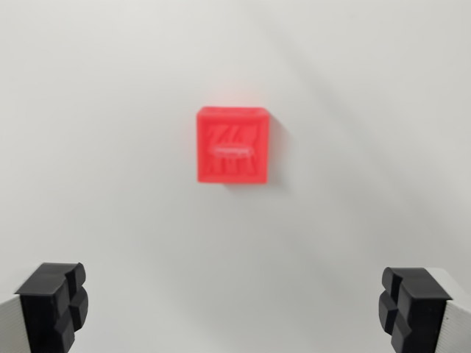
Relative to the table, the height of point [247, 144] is 0.047 meters.
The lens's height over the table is 0.320 meters.
